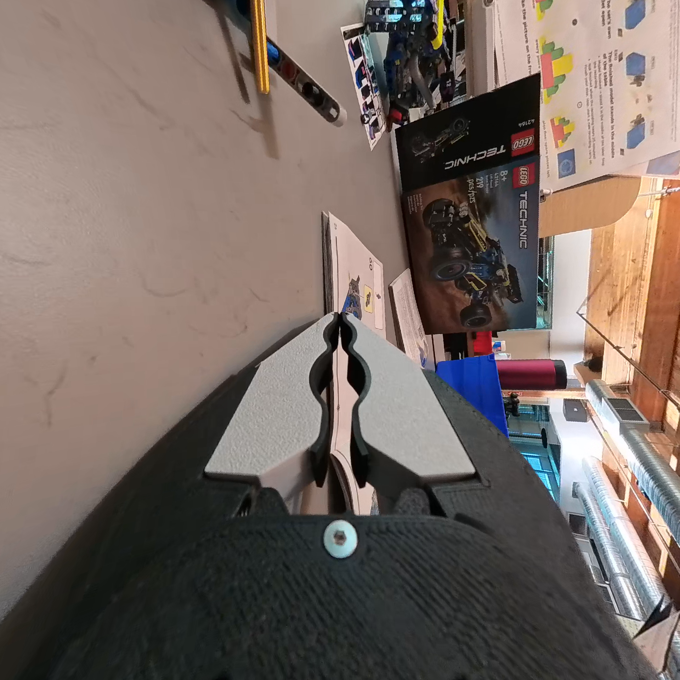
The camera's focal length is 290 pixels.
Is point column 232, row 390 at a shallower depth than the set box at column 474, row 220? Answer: Yes
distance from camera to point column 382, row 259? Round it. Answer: Maybe 10 inches.
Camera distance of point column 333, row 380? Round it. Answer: Approximately 6 inches.
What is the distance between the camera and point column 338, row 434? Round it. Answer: Roughly 6 inches.
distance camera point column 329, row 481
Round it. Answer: The camera is 6 inches from point column 329, row 481.
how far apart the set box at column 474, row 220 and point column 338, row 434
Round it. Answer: Looks like 12 inches.
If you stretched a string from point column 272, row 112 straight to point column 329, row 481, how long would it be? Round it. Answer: Estimated: 7 inches.
